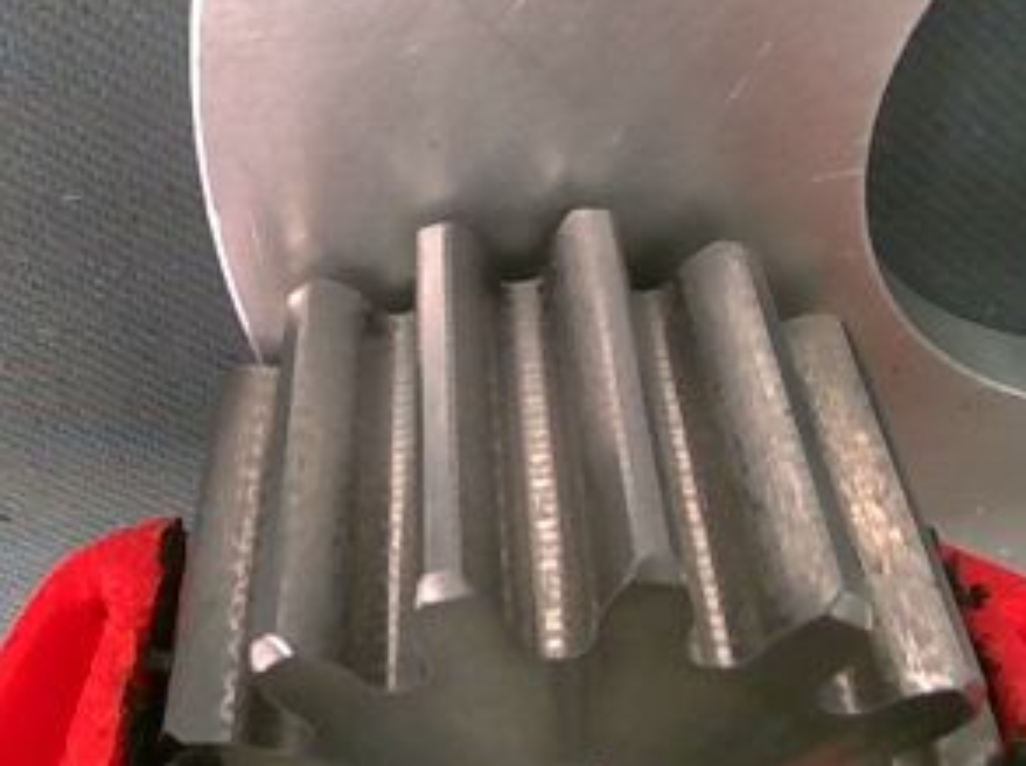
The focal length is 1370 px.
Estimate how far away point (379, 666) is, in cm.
7.1
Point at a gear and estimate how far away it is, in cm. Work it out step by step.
Location: (579, 676)
Edges: (180, 617), (957, 617)
Apparent size = 957 - 180 = 777 px
True size: about 4.3 cm
Depth = focal length * true size / apparent size = 1370 * 4.3 / 777 = 7.6 cm
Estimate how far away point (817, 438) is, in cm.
7.8
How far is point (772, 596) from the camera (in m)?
0.069
